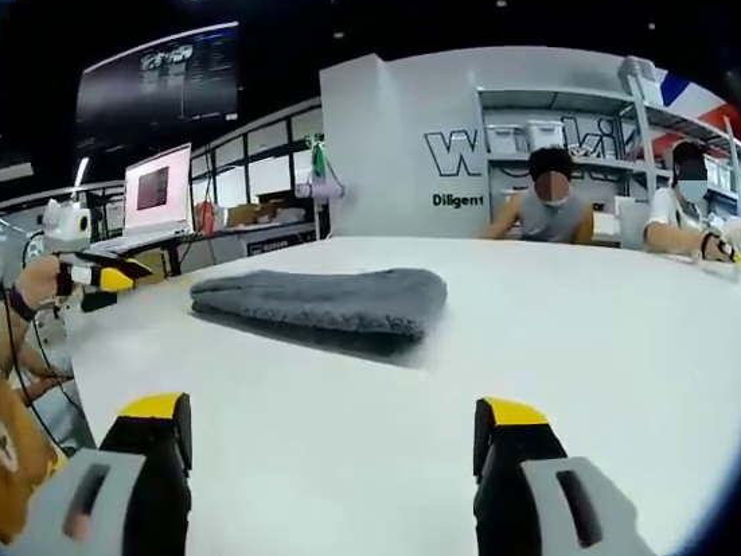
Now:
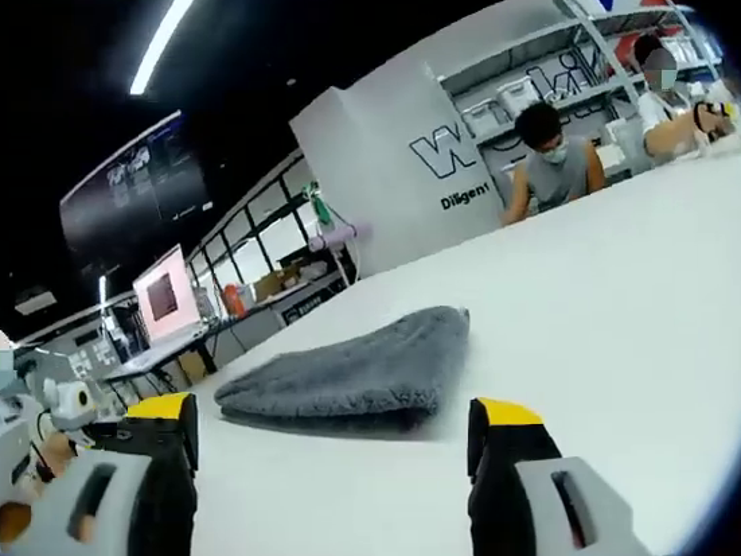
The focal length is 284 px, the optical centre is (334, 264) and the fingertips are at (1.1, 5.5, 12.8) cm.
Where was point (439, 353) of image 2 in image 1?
[428, 300]
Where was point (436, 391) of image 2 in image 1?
[424, 324]
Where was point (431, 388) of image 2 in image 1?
[420, 320]
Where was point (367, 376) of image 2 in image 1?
[359, 302]
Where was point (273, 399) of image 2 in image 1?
[257, 302]
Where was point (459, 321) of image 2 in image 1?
[442, 286]
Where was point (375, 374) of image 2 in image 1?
[367, 303]
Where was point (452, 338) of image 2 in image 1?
[437, 295]
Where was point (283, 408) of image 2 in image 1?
[267, 312]
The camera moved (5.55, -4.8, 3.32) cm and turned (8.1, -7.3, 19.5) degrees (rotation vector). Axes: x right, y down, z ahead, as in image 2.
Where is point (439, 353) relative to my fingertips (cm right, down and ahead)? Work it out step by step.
In image 1: (428, 300)
Lens distortion: too large to triangulate
Estimated depth ≈ 25.5 cm
Right of the camera ≈ 10.3 cm
Down from the camera ≈ 8.8 cm
Offset = (right, down, depth) − fingertips = (10.3, 8.8, 25.5) − (1.1, 5.5, 12.8) = (9.2, 3.3, 12.7) cm
Would the fingertips close on that exact spot? no
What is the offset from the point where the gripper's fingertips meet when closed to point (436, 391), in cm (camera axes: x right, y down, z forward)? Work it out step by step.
In image 1: (424, 324)
Lens distortion: too large to triangulate
Estimated depth ≈ 20.0 cm
Right of the camera ≈ 8.2 cm
Down from the camera ≈ 10.2 cm
Offset = (right, down, depth) − fingertips = (8.2, 10.2, 20.0) − (1.1, 5.5, 12.8) = (7.1, 4.7, 7.2) cm
Would the fingertips close on that exact spot? no
